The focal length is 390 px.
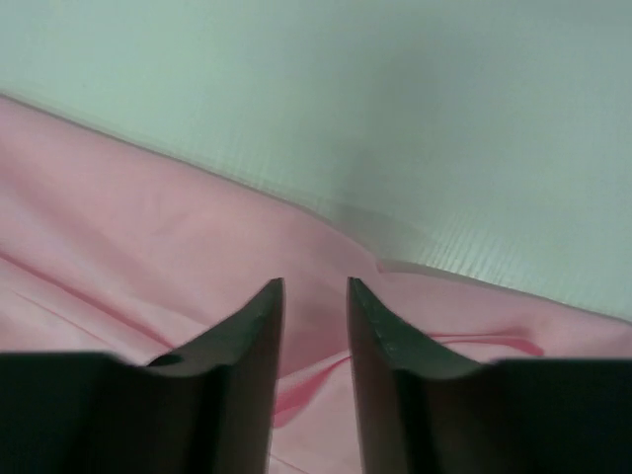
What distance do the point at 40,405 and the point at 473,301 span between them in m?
0.197

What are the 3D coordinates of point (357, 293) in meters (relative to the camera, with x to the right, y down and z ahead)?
(0.013, 0.018, 0.125)

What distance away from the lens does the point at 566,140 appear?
0.611 ft

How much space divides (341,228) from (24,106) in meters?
0.209

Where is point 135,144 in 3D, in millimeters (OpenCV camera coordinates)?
(-108, -55, 227)

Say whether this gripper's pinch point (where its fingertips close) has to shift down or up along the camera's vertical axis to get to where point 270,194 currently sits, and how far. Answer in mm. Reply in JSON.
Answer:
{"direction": "up", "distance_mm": 42}

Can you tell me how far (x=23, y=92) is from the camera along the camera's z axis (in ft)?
0.770

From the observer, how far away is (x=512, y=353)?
0.194 meters

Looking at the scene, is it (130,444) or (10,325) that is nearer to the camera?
(130,444)

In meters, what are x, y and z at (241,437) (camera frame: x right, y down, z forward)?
(-0.014, 0.037, 0.071)

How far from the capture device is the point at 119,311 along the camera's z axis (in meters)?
0.246

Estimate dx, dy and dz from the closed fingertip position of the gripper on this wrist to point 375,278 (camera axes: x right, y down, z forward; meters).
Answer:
(0.032, 0.004, 0.058)

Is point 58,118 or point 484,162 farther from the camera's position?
point 58,118

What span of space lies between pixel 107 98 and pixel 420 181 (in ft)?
0.609

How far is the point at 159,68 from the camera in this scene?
21.7 centimetres

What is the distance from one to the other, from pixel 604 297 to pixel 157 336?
9.89 inches

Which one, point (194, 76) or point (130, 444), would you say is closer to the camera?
point (130, 444)

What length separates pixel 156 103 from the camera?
22.0cm

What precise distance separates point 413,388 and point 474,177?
0.171 metres

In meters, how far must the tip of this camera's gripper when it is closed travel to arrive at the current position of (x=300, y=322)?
0.077

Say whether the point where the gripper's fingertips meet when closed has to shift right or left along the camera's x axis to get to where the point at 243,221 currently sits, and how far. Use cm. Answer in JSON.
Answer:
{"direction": "left", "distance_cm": 4.1}

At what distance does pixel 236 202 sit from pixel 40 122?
0.135 meters

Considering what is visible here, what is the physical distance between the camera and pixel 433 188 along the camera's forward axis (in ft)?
0.653

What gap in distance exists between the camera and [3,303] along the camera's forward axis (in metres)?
0.263

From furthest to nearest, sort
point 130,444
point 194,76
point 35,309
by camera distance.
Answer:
point 35,309
point 194,76
point 130,444

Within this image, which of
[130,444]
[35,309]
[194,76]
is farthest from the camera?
[35,309]

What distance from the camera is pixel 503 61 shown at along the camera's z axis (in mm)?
188
